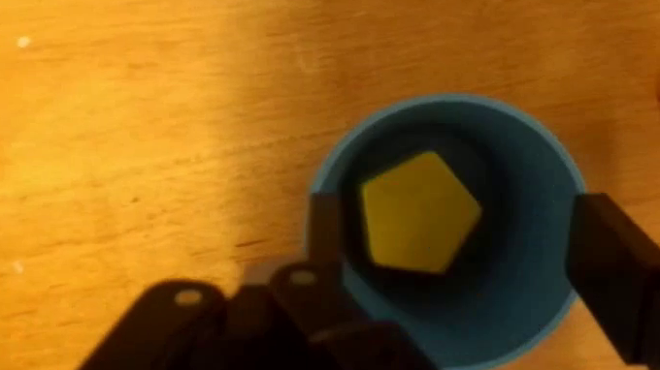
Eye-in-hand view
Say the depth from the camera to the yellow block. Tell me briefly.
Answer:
The camera is 23.7 cm from the yellow block.
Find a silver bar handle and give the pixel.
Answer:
No silver bar handle in view, so I can't say.
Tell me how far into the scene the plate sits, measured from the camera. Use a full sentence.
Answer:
This image doesn't seem to have a plate in it.
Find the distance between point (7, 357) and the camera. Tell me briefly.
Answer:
I'd estimate 30.3 cm.
